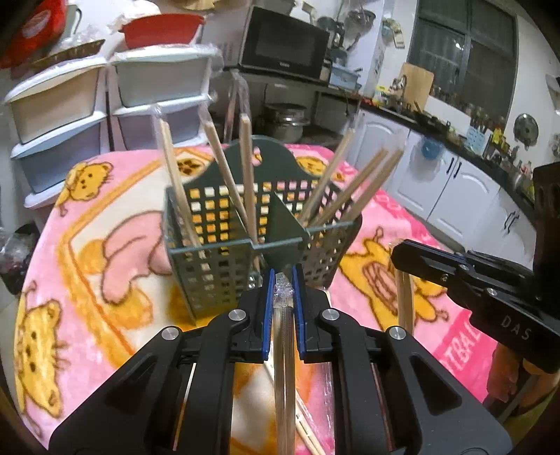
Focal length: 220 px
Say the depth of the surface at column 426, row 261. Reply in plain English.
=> The camera sees the surface at column 426, row 261 at a depth of 104 millimetres.
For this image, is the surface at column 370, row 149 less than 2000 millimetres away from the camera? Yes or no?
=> Yes.
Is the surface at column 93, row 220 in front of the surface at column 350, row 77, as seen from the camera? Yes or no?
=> Yes.
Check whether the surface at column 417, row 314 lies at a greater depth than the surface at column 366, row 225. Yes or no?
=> No.
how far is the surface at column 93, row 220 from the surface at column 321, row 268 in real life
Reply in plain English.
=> A string stretched from the surface at column 321, row 268 to the surface at column 93, row 220 would measure 371 millimetres.
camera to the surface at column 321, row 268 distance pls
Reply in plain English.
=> From the viewpoint of this photo, the surface at column 321, row 268 is 234 millimetres away.
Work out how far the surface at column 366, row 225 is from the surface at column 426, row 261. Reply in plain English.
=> In the real scene, the surface at column 366, row 225 and the surface at column 426, row 261 are separated by 287 millimetres, point to point.
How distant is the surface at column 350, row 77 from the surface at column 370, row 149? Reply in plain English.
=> In the real scene, the surface at column 370, row 149 and the surface at column 350, row 77 are separated by 581 millimetres, point to point.
